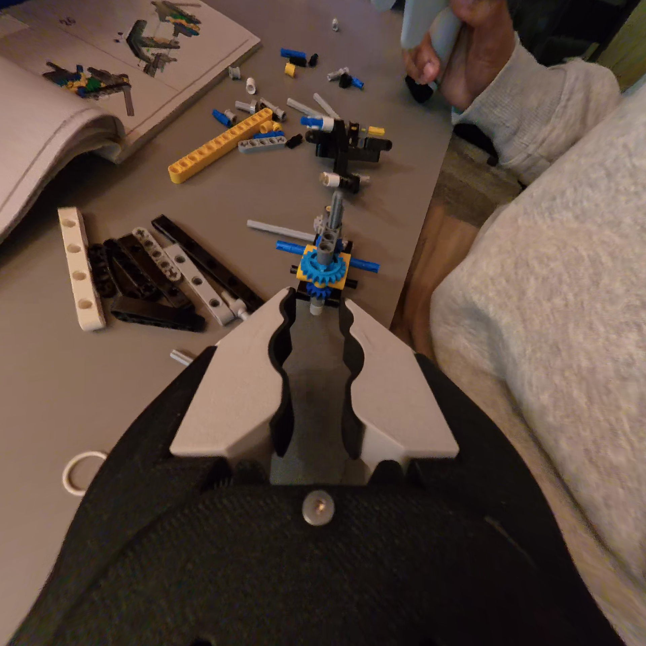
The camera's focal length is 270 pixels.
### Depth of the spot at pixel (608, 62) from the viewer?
2814 mm

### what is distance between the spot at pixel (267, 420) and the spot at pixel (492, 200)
1839 mm

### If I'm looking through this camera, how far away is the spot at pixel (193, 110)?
203 mm

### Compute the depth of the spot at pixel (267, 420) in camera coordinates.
70 mm

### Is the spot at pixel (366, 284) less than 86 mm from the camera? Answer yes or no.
No

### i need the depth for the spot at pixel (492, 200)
1486 mm

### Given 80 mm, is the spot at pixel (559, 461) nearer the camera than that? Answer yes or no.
No

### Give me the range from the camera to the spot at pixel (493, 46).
223 mm

